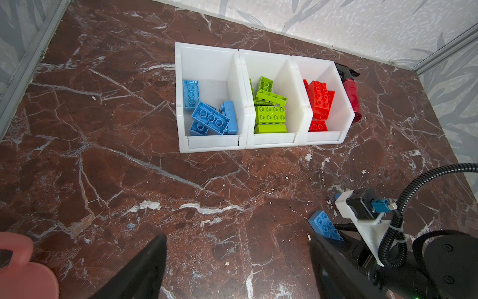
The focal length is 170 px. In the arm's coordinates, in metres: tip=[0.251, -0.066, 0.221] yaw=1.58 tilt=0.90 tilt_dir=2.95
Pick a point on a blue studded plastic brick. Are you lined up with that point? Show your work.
Blue studded plastic brick: pixel (321, 223)
Where the gripper would land, going straight down: (204, 232)
Offset right in the image ≈ 0.219 m
Offset up in the image ≈ 0.013 m
Image right, in the arm's axes = (cos(yaw), sin(yaw)) = (cos(1.58), sin(1.58)) = (-0.009, 1.000)
Image up, in the arm's axes = (-sin(yaw), cos(yaw)) = (-1.000, -0.009)
Move = offset right * image right + offset up * image up = 0.219 * (-0.009, 1.000) + 0.013 * (-1.000, -0.009) = (-0.015, 0.219) m
New position = tip + move = (0.251, -0.066) + (-0.015, 0.219) = (0.236, 0.153) m
Length of the move = sqrt((-0.015)^2 + 0.219^2) = 0.220 m
Lined up (within 0.02 m)? 0.220 >= 0.02, so no
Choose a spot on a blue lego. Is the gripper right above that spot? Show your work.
Blue lego: pixel (206, 114)
Where the gripper would land, going straight down: (204, 232)
Offset right in the image ≈ -0.014 m
Offset up in the image ≈ 0.184 m
Image right, in the arm's axes = (cos(yaw), sin(yaw)) = (cos(1.58), sin(1.58)) = (-0.009, 1.000)
Image up, in the arm's axes = (-sin(yaw), cos(yaw)) = (-1.000, -0.009)
Move = offset right * image right + offset up * image up = -0.014 * (-0.009, 1.000) + 0.184 * (-1.000, -0.009) = (-0.184, -0.016) m
New position = tip + move = (0.251, -0.066) + (-0.184, -0.016) = (0.067, -0.082) m
Length of the move = sqrt((-0.184)^2 + (-0.016)^2) = 0.185 m
Lined up (within 0.02 m)? 0.185 >= 0.02, so no
